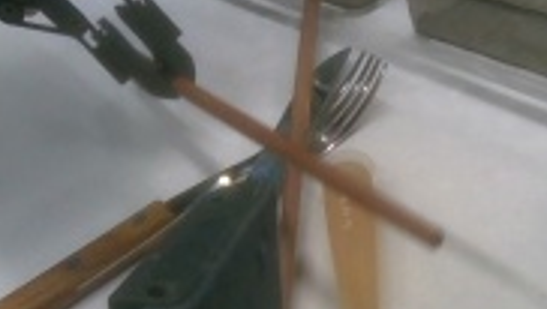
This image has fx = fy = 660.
Q: Is pixel (x=470, y=55) nearer than 20 inches to the camera or not?
A: yes
Q: Is pixel (x=518, y=175) nearer than 15 inches to the camera or not?
A: yes
Q: Is pixel (x=473, y=91) nearer than 15 inches to the camera or not?
A: yes
Q: Is pixel (x=52, y=247) nearer than 8 inches to the camera or not?
A: no
Q: Is pixel (x=160, y=25) nearer than 20 inches to the camera or not?
A: yes
Q: Is pixel (x=259, y=154) nearer than 20 inches to the camera or not?
A: yes
Q: distance camera pixel (x=431, y=211)
No need to be exact. Tell me briefly.
A: 9 inches, roughly.
